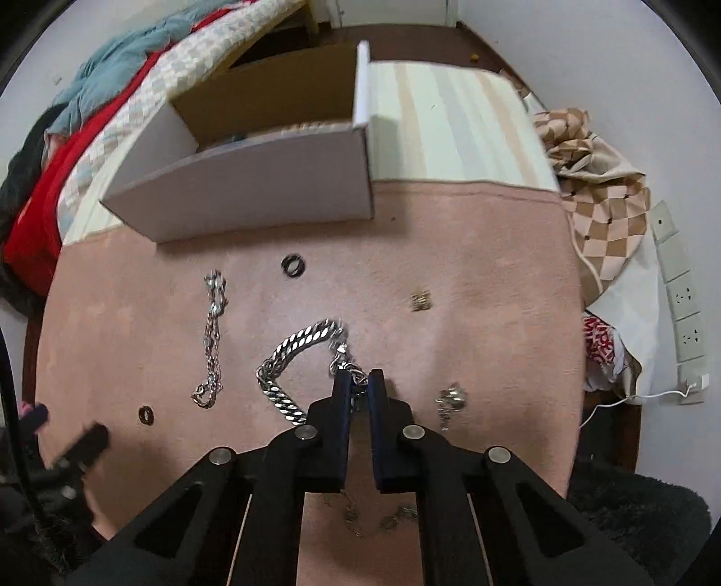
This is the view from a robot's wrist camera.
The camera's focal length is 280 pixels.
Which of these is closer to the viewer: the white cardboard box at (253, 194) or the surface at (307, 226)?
The white cardboard box at (253, 194).
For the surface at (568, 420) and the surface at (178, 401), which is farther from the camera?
The surface at (178, 401).
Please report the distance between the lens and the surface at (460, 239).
153 millimetres.
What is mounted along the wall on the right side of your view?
A row of white electrical outlets
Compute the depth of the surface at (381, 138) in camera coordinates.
185 millimetres.
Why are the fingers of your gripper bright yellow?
They aren't yellow; my gripper's fingers are black.
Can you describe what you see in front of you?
My black gripper is over a table with a pinkish-brown covering, where chains, rings and other small jewelry pieces lie near an open white box.
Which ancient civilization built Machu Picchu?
The Inca
